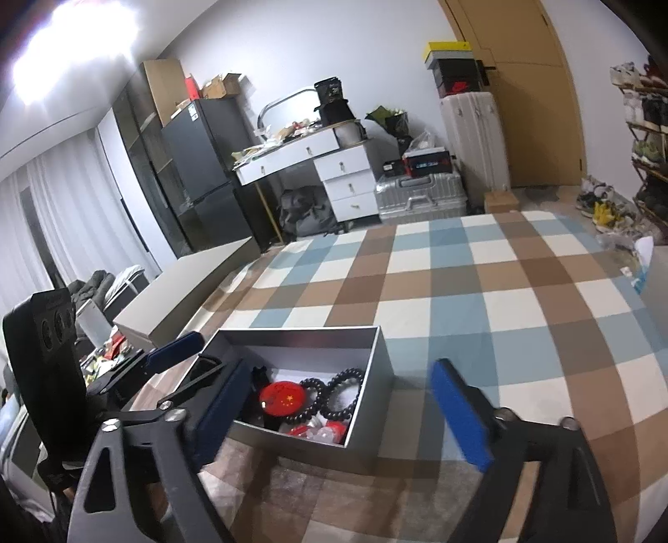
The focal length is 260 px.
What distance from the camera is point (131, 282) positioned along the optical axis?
1.283 m

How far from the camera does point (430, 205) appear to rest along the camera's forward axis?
1218mm

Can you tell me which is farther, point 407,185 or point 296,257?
point 407,185

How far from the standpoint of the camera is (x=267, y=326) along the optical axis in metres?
0.354

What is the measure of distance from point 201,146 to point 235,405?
6.919ft

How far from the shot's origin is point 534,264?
0.271 metres

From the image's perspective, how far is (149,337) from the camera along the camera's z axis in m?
0.368

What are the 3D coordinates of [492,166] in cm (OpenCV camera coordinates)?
(84.8, -69.4, 114.6)

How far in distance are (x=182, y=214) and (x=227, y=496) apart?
2608mm

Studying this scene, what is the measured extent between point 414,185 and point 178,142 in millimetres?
1844

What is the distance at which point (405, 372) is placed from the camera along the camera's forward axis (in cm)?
22.1

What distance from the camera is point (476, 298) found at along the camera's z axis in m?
0.264

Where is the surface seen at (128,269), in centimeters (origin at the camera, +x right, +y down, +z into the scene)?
(-154.6, -15.0, 138.4)

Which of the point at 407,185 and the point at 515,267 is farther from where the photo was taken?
the point at 407,185

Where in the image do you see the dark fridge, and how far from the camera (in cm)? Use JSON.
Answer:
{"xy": [205, 179], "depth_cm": 170.2}

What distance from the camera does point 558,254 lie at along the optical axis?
10.44 inches

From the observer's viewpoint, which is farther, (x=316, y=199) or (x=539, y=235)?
(x=316, y=199)

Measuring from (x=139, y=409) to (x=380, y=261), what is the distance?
451 mm
